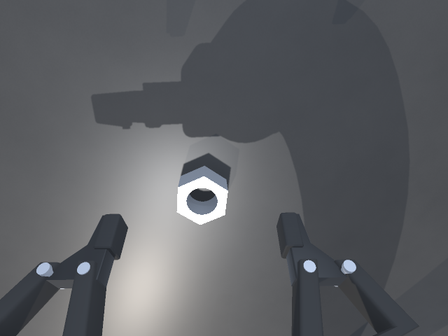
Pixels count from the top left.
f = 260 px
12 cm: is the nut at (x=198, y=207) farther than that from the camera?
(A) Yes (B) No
(A) Yes
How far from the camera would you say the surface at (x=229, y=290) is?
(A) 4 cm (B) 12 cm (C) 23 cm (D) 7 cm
(C) 23 cm
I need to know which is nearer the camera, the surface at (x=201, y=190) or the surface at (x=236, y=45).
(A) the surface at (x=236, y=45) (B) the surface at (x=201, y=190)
(A) the surface at (x=236, y=45)
